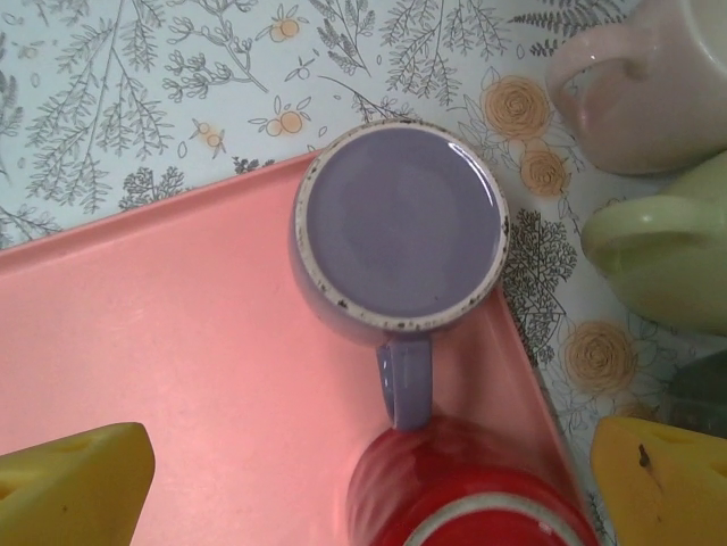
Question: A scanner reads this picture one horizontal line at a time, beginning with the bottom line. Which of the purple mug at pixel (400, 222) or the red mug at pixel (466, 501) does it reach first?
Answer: The red mug.

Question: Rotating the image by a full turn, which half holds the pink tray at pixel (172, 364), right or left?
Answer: Left.

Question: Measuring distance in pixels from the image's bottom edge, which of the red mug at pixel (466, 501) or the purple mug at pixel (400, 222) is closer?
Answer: The red mug.

